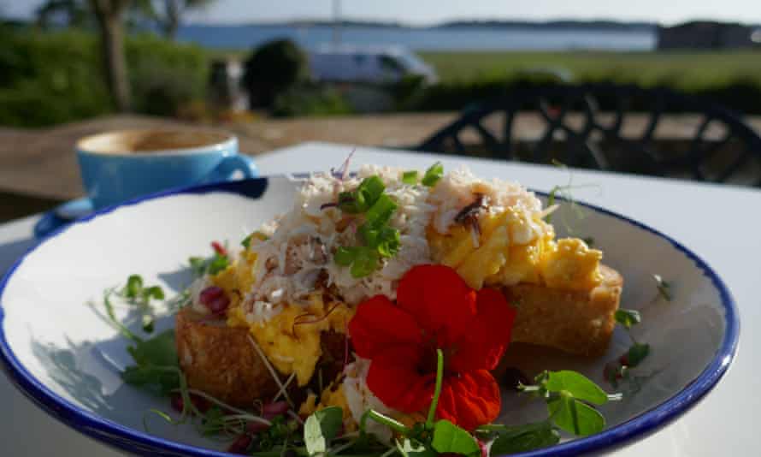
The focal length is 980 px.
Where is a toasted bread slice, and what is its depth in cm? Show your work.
Position in the image: (567, 315)
Edge pixels: (516, 318), (615, 311)
Size in the image = √((615 − 516)² + (318 − 311)²) = 99 px
Real size ≈ 4.0 cm
Distance = focal length × real size / size in the image = 980 × 4.0 / 99 = 39.6 cm
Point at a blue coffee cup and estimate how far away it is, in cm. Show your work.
Position in the image: (156, 162)
Edge pixels: (79, 169), (250, 158)
Size in the image = √((250 − 79)² + (169 − 158)²) = 171 px
Real size ≈ 9.3 cm
Distance = focal length × real size / size in the image = 980 × 9.3 / 171 = 53.3 cm
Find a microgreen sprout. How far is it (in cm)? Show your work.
Position in the image: (369, 228)
Edge pixels: (363, 276), (373, 175)
Size in the image = √((373 − 363)² + (276 − 175)²) = 101 px
Real size ≈ 3.7 cm
Distance = focal length × real size / size in the image = 980 × 3.7 / 101 = 35.9 cm
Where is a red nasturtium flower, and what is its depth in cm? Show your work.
Position in the image: (427, 332)
Edge pixels: (371, 298), (499, 399)
Size in the image = √((499 − 371)² + (399 − 298)²) = 163 px
Real size ≈ 5.8 cm
Distance = focal length × real size / size in the image = 980 × 5.8 / 163 = 34.9 cm
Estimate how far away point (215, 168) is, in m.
0.542
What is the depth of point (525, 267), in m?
0.365
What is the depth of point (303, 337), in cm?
35.8
